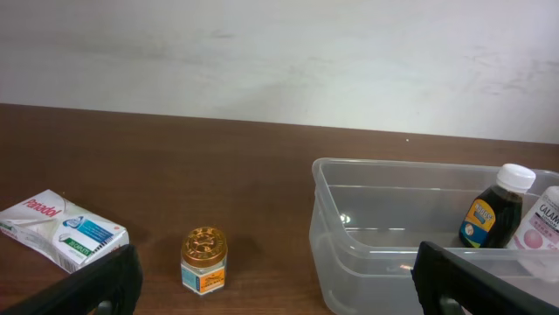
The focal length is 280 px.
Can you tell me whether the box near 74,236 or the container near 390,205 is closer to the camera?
The box sits closer.
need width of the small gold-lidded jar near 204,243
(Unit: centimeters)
Somewhere near 3.7 centimeters.
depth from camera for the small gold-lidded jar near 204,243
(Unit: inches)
I'd say 9.7 inches.
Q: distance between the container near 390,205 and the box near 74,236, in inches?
Estimated: 13.2 inches.
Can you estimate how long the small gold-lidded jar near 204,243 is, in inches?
Best guess, 2.4 inches.
